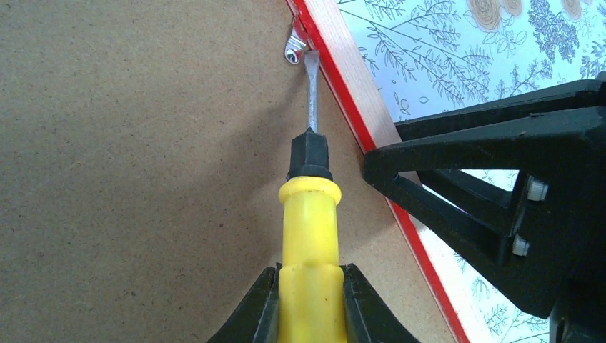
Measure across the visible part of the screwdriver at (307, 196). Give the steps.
Physical size ≈ 1.9 cm
Edge pixels: (279, 196), (340, 196)
Size in the image = 340 − 279 = 61 px
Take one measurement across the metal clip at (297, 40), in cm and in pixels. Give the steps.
Physical size ≈ 1.7 cm
Edge pixels: (291, 62), (302, 25)
Size in the image = √((302 − 291)² + (62 − 25)²) = 39 px
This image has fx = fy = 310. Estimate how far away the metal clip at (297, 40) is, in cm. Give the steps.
Distance from the camera = focal length × physical size / size in the image = 310 × 1.7 / 39 = 13.5 cm
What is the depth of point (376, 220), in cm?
14.4
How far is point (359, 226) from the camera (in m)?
0.139
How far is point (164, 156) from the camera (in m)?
0.102
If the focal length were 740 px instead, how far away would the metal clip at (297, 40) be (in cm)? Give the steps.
Distance from the camera = focal length × physical size / size in the image = 740 × 1.7 / 39 = 32.3 cm
